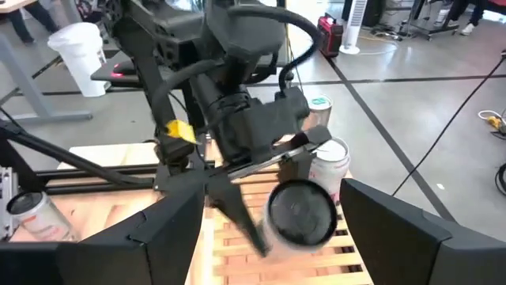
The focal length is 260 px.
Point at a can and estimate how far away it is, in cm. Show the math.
Position in the image: (300, 209)
Edges: (288, 180), (305, 253)
Apparent size = √((305 − 288)² + (253 − 180)²) = 75 px
Actual size ≈ 5.5 cm
Depth = focal length × actual size / apparent size = 260 × 5.5 / 75 = 19.1 cm
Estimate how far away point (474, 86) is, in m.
2.71
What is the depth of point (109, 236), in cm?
6.0
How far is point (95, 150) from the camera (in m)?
0.77
